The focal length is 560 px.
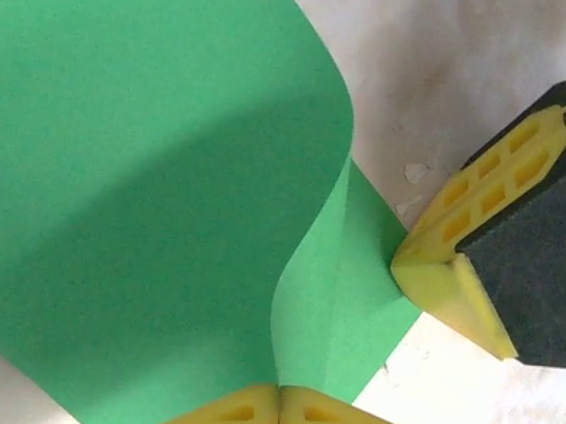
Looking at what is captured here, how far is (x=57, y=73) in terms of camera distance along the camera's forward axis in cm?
12.6

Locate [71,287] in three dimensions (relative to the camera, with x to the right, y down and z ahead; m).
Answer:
(-0.049, 0.017, 0.128)

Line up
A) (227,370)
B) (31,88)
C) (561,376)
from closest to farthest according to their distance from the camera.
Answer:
(31,88) → (227,370) → (561,376)

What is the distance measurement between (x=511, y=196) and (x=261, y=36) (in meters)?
0.07

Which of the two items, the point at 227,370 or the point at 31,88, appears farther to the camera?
the point at 227,370

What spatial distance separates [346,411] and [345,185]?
86mm

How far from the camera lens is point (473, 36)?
0.18 m

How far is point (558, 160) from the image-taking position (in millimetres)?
118

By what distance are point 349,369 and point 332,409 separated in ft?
0.27

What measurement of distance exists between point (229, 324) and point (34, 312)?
4.7 cm

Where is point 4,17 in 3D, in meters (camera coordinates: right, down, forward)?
(-0.061, -0.043, 0.121)

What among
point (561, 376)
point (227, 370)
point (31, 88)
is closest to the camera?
point (31, 88)

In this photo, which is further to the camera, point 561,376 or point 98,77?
point 561,376

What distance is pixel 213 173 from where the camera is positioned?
14.2 centimetres

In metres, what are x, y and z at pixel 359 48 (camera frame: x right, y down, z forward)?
(0.022, -0.047, 0.161)

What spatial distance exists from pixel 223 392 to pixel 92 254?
4.9cm

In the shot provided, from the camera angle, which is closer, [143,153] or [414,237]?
[143,153]

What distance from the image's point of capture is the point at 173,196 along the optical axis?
13.8 cm

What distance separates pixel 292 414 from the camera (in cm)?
8.0

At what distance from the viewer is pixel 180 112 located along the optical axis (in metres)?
0.14

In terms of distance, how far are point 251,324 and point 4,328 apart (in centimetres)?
5.9

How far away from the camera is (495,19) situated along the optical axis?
0.18m

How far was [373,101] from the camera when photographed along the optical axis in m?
0.16
